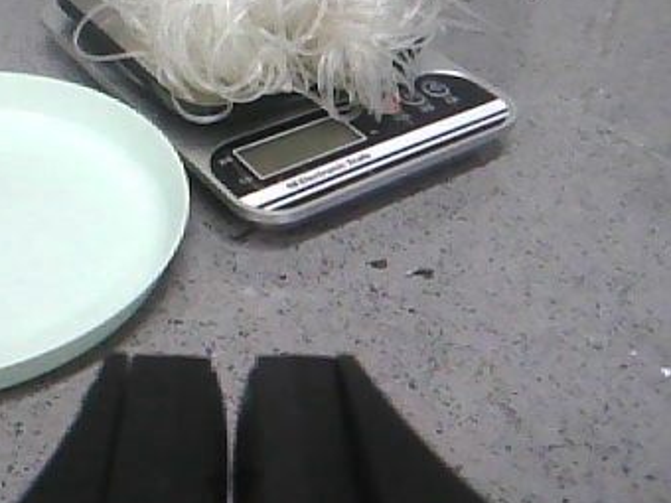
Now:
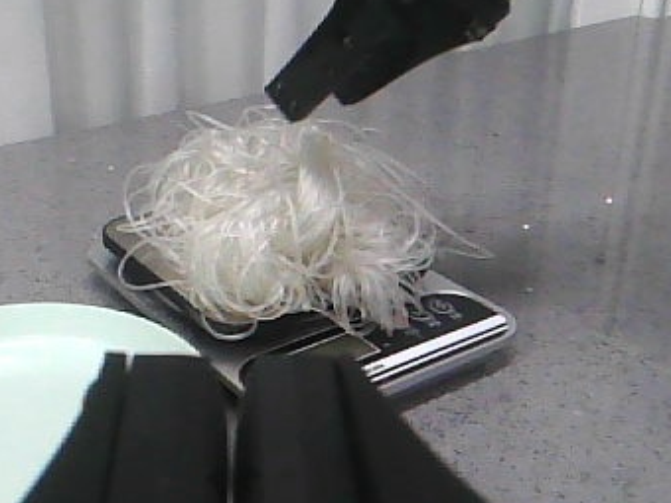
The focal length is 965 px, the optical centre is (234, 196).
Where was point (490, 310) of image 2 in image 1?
[489, 94]
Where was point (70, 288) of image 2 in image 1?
[21, 54]
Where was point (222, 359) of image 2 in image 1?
[191, 145]
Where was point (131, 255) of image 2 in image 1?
[89, 19]
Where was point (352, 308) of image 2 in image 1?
[338, 90]
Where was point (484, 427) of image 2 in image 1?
[474, 223]
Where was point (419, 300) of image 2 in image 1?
[413, 82]
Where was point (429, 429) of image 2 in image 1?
[414, 225]
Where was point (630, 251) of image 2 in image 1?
[643, 27]
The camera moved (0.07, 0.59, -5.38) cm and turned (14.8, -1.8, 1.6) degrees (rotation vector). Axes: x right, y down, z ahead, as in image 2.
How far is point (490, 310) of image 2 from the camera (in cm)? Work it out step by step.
Match in image 1: (489, 94)
Lens distortion: small
Without the rotation = (489, 94) rotated by (-14.8, 1.8, -1.6) degrees = (524, 337)
Shift in x = 524 − 490 = 34 px
Pixels from centre = 524 − 234 = 290 px
Depth = (focal length × move right − pixels from centre × move ahead) / shift = (965 × 0.07 − 290 × (-5.38)) / 34 = (67.55 − (-1560.2)) / 34 = 1627.75 / 34 = 47.9 cm
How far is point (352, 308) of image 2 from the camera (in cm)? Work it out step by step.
Match in image 1: (338, 90)
Lens distortion: small
Without the rotation = (338, 90) rotated by (-14.8, 1.8, -1.6) degrees = (370, 337)
Shift in y = 337 − 308 = 29 px
Pixels from centre = 337 − 196 = 141 px
Depth = (focal length × move down − pixels from centre × move ahead) / shift = (965 × 0.59 − 141 × (-5.38)) / 29 = (569.35 − (-758.58)) / 29 = 1327.93 / 29 = 45.8 cm
